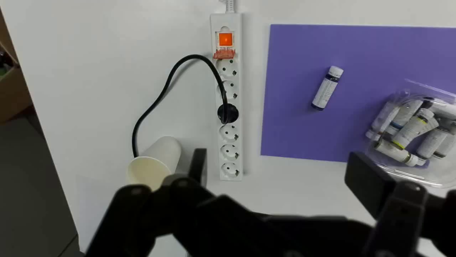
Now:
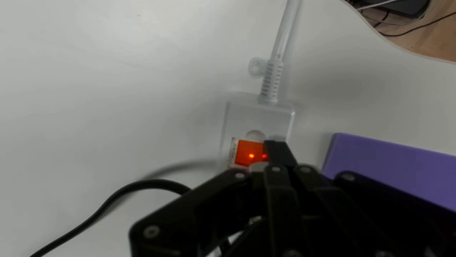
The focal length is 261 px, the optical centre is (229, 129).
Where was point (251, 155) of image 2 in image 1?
[226, 39]
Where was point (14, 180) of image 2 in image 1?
[126, 80]
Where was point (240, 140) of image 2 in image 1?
[219, 33]
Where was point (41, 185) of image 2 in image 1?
[138, 81]
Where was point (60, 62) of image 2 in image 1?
[137, 16]
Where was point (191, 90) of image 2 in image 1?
[196, 17]
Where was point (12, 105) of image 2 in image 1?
[119, 42]
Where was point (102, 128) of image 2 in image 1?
[160, 45]
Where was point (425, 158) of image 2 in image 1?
[320, 29]
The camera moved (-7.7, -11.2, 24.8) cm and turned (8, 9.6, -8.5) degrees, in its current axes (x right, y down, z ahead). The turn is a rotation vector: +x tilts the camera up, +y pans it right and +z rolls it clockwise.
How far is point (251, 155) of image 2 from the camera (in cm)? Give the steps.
In image 1: (226, 39)
Lens distortion: small
Corrected for the turn = (226, 39) rotated by (-8, -9.6, 8.5) degrees = (193, 75)
Shift in y = 75 - 155 = -80 px
Pixels from centre = 75 - 129 = -54 px
Depth = (focal length * move down - pixels from centre * move ahead) / shift = (261 * (-11.2) - (-54) * 24.8) / (-80) = (-2923.2 - (-1339.2)) / (-80) = -1584 / (-80) = 19.8 cm
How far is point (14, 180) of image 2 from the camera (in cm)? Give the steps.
In image 1: (126, 80)
Lens distortion: small
Corrected for the turn = (126, 80) rotated by (-8, -9.6, 8.5) degrees = (81, 96)
Shift in y = 96 - 180 = -84 px
Pixels from centre = 96 - 129 = -33 px
Depth = (focal length * move down - pixels from centre * move ahead) / shift = (261 * (-11.2) - (-33) * 24.8) / (-84) = (-2923.2 - (-818.4)) / (-84) = -2104.8 / (-84) = 25.1 cm
